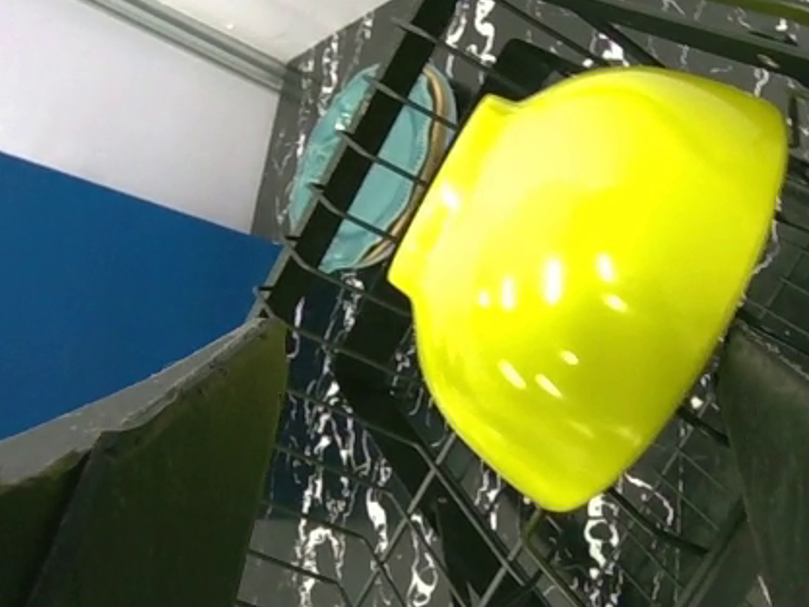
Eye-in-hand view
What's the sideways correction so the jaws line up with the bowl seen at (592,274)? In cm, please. Right by 1.9 centimetres
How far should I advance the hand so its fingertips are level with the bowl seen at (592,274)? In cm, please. 0.6 centimetres
